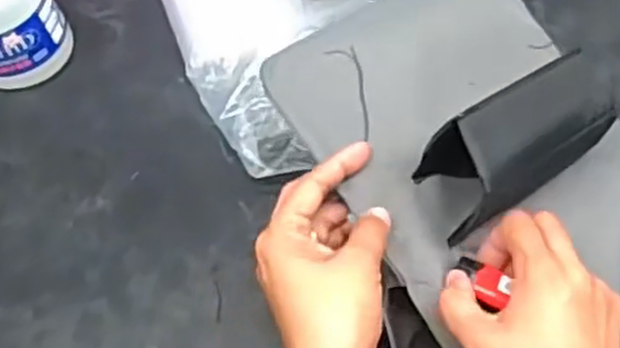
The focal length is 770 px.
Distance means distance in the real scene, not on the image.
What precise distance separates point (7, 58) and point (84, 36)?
7.6 centimetres

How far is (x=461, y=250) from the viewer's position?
17.71 inches

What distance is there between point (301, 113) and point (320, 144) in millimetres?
22

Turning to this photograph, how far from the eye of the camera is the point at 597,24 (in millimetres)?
593

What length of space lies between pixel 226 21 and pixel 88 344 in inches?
10.11

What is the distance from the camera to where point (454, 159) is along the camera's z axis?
1.411ft

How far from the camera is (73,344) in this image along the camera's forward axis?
524mm

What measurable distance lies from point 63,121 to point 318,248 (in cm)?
29.8

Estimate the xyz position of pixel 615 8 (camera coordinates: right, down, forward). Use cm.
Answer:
(25.5, -13.8, 60.6)

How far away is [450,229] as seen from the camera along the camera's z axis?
0.455m

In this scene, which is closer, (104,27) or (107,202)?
(107,202)

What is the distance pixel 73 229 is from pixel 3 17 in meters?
0.163

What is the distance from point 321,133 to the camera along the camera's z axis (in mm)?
451

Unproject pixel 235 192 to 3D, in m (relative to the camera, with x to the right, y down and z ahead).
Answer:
(-0.051, 0.012, 0.557)

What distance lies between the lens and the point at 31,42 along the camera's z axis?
1.960 feet

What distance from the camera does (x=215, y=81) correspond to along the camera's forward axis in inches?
23.18

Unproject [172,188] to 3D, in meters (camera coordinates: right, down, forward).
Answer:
(-0.097, 0.008, 0.569)

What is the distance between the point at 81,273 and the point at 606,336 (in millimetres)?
344

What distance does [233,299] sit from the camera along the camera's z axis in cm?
52.1

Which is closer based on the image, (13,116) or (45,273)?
(45,273)

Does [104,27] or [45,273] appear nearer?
[45,273]
